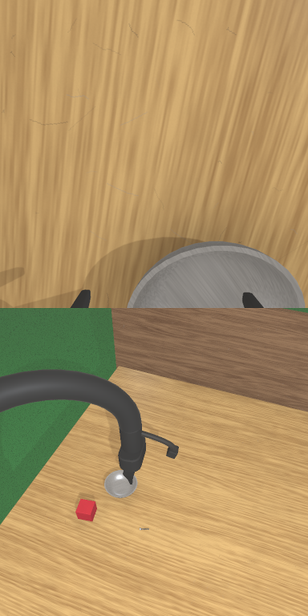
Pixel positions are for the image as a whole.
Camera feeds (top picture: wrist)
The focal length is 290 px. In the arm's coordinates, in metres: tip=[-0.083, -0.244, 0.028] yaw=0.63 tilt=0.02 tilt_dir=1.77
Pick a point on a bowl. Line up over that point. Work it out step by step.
Bowl: at (216, 279)
Going straight down, the gripper lands at: (163, 265)
Gap right in the image ≈ 0.034 m
Gap up in the image ≈ -0.026 m
Image right, in the arm's axes = (cos(yaw), sin(yaw)) = (cos(0.63), sin(0.63)) = (0.808, 0.589)
Image up, in the arm's axes = (-sin(yaw), cos(yaw)) = (-0.589, 0.808)
Move = gap right * image right + gap up * image up = 0.034 * (0.808, 0.589) + (-0.026) * (-0.589, 0.808) = (0.043, -0.001) m
Goal = tip + move = (-0.083, -0.244) + (0.043, -0.001) = (-0.040, -0.245) m
Distance to move = sqrt(0.043^2 + (-0.001)^2) = 0.043 m
Lined up before moving (within 0.02 m)? 0.043 >= 0.02, so no
